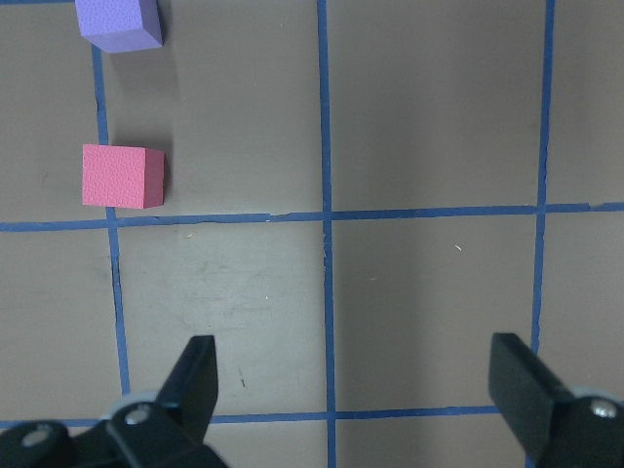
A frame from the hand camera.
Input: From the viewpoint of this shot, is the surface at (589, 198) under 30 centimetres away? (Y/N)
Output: N
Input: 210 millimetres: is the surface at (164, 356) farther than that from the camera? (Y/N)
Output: Y
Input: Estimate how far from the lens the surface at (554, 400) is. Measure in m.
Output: about 0.107 metres
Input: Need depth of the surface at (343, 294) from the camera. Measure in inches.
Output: about 20.6 inches
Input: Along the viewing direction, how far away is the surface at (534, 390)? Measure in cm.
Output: about 11.2 centimetres
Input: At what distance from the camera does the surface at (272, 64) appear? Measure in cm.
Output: about 48.7 centimetres
